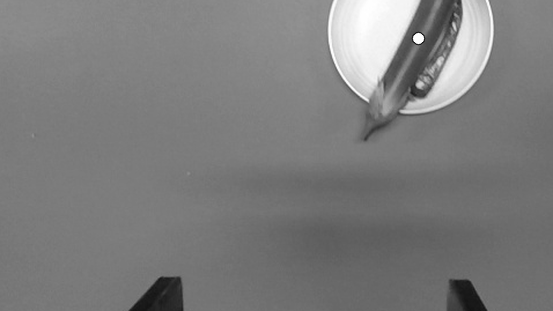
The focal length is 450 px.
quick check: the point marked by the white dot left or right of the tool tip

right

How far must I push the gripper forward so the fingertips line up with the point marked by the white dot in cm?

34.6

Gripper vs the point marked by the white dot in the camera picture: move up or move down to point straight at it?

up

